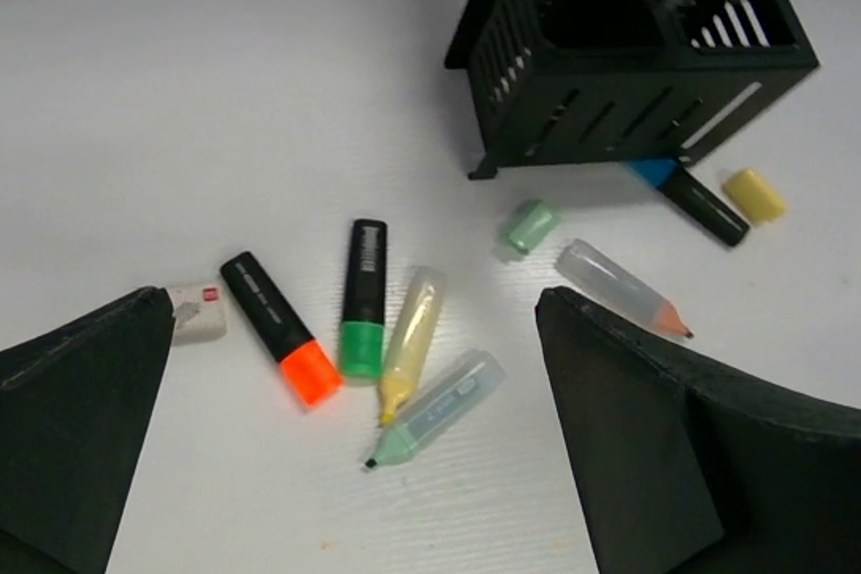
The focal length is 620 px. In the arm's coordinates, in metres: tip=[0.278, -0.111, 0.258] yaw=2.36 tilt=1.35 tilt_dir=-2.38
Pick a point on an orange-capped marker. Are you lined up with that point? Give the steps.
Orange-capped marker: pixel (311, 373)
Where the gripper would land if it went straight down: (304, 437)
Offset right in the picture ~ 0.002 m
Offset up in the picture ~ 0.035 m
Picture right, in the arm's axes = (cos(yaw), sin(yaw)) = (cos(2.36), sin(2.36)) = (-0.710, 0.704)
Picture up, in the arm's axes = (-sin(yaw), cos(yaw)) = (-0.704, -0.710)
Move = offset right * picture right + offset up * picture up = 0.002 * (-0.710, 0.704) + 0.035 * (-0.704, -0.710) = (-0.026, -0.023) m
New position = tip + move = (0.278, -0.111) + (-0.026, -0.023) = (0.252, -0.134) m
Distance to move = sqrt((-0.026)**2 + (-0.023)**2) = 0.035 m
Lined up (within 0.02 m)? 0.035 >= 0.02, so no
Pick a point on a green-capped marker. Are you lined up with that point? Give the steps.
Green-capped marker: pixel (360, 355)
Where the gripper would land if it went straight down: (304, 437)
Offset right in the picture ~ 0.031 m
Offset up in the picture ~ 0.046 m
Picture right, in the arm's axes = (cos(yaw), sin(yaw)) = (cos(2.36), sin(2.36)) = (-0.710, 0.704)
Picture up, in the arm's axes = (-sin(yaw), cos(yaw)) = (-0.704, -0.710)
Move = offset right * picture right + offset up * picture up = 0.031 * (-0.710, 0.704) + 0.046 * (-0.704, -0.710) = (-0.054, -0.011) m
New position = tip + move = (0.278, -0.111) + (-0.054, -0.011) = (0.224, -0.122) m
Distance to move = sqrt((-0.054)**2 + (-0.011)**2) = 0.055 m
Lined up (within 0.02 m)? 0.055 >= 0.02, so no
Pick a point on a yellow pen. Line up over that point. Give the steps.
Yellow pen: pixel (424, 302)
Where the gripper would land if it went straight down: (304, 437)
Offset right in the picture ~ 0.071 m
Offset up in the picture ~ 0.083 m
Picture right, in the arm's axes = (cos(yaw), sin(yaw)) = (cos(2.36), sin(2.36)) = (-0.710, 0.704)
Picture up, in the arm's axes = (-sin(yaw), cos(yaw)) = (-0.704, -0.710)
Move = offset right * picture right + offset up * picture up = 0.071 * (-0.710, 0.704) + 0.083 * (-0.704, -0.710) = (-0.109, -0.009) m
New position = tip + move = (0.278, -0.111) + (-0.109, -0.009) = (0.169, -0.120) m
Distance to move = sqrt((-0.109)**2 + (-0.009)**2) = 0.109 m
Lined up before the move (within 0.02 m)? 0.109 >= 0.02, so no
